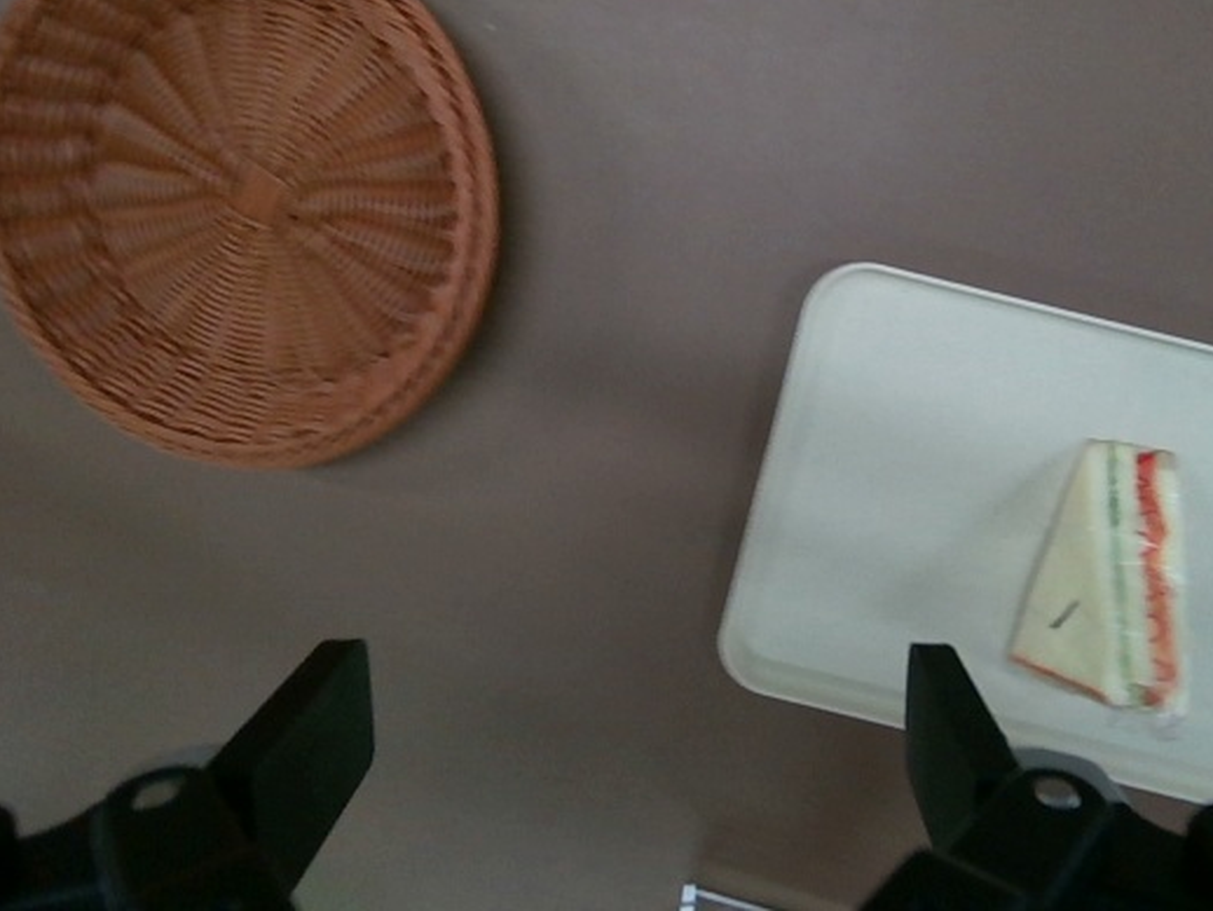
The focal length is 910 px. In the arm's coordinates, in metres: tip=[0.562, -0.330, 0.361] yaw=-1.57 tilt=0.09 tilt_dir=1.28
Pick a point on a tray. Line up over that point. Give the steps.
Tray: pixel (942, 467)
Where the gripper would land: (741, 363)
Error right in the picture ≈ 0.115 m
Error up in the picture ≈ -0.061 m
Picture right, in the arm's axes = (cos(yaw), sin(yaw)) = (cos(-1.57), sin(-1.57)) = (0.001, -1.000)
Picture up, in the arm's axes = (-sin(yaw), cos(yaw)) = (1.000, 0.001)
Move = error right × picture right + error up × picture up = 0.115 × (0.001, -1.000) + (-0.061) × (1.000, 0.001) = (-0.061, -0.115) m
New position = tip + move = (0.562, -0.330) + (-0.061, -0.115) = (0.501, -0.445) m
Distance to move = √((-0.061)² + (-0.115)²) = 0.130 m
Lined up before the move (within 0.02 m)? 0.130 ≥ 0.02, so no
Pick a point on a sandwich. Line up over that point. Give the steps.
Sandwich: pixel (1106, 572)
Where the gripper would land: (741, 363)
Error right in the picture ≈ 0.191 m
Error up in the picture ≈ -0.102 m
Picture right, in the arm's axes = (cos(yaw), sin(yaw)) = (cos(-1.57), sin(-1.57)) = (0.001, -1.000)
Picture up, in the arm's axes = (-sin(yaw), cos(yaw)) = (1.000, 0.001)
Move = error right × picture right + error up × picture up = 0.191 × (0.001, -1.000) + (-0.102) × (1.000, 0.001) = (-0.102, -0.191) m
New position = tip + move = (0.562, -0.330) + (-0.102, -0.191) = (0.460, -0.521) m
Distance to move = √((-0.102)² + (-0.191)²) = 0.217 m
Lined up before the move (within 0.02 m)? 0.217 ≥ 0.02, so no
